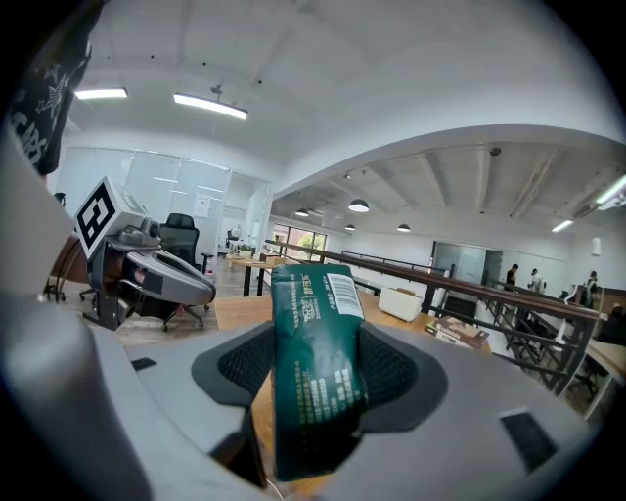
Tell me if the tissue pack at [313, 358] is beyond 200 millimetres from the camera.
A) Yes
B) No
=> B)
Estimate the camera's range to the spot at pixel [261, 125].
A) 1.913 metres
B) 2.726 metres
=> B)
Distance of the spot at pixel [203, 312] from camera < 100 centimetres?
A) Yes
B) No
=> B)
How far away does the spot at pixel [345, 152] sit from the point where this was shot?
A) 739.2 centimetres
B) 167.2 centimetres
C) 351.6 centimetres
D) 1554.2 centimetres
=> B)
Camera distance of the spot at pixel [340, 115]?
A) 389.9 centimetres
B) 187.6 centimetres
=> B)
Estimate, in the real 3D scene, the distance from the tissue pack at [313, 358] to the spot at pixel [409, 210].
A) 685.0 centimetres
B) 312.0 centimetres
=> A)
